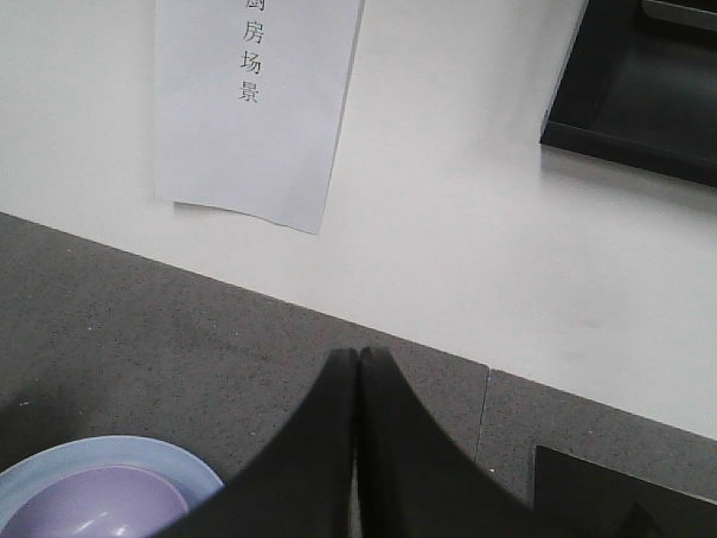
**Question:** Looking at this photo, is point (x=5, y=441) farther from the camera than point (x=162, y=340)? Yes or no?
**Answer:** no

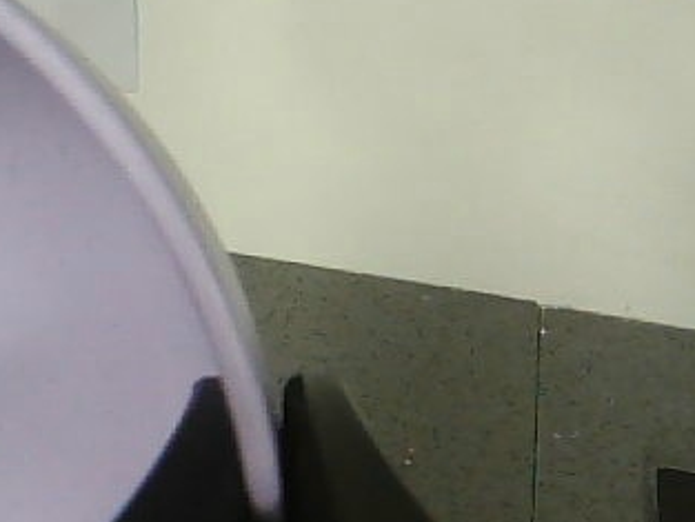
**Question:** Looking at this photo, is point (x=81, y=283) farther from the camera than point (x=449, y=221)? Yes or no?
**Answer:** no

